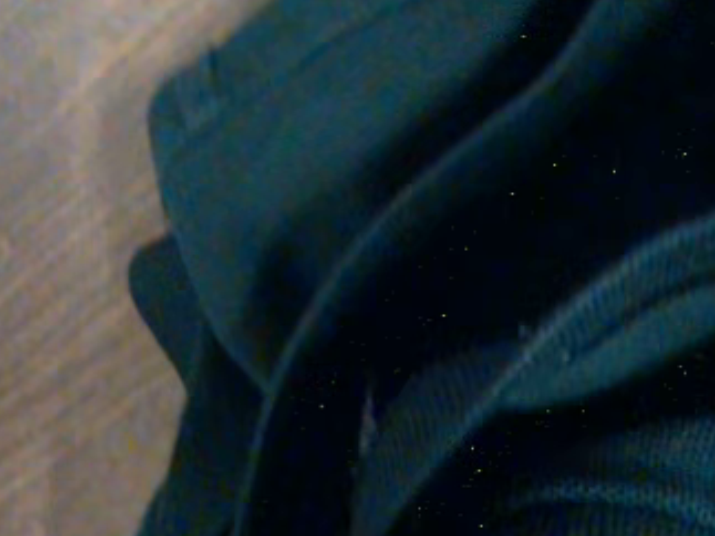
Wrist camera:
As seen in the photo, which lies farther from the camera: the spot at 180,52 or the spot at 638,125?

The spot at 180,52.

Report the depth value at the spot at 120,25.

18.9 centimetres.

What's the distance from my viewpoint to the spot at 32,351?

20.9 centimetres.

